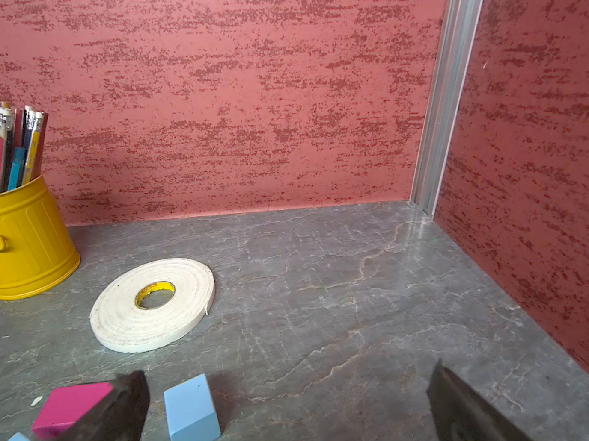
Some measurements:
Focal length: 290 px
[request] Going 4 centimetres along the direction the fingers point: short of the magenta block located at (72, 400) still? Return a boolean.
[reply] True
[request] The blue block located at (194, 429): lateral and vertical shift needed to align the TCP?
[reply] Left: 6.0 centimetres and down: 10.8 centimetres
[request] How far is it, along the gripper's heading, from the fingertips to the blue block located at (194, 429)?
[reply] 5.1 centimetres
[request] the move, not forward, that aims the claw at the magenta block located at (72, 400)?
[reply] Left: 16.0 centimetres and down: 11.8 centimetres
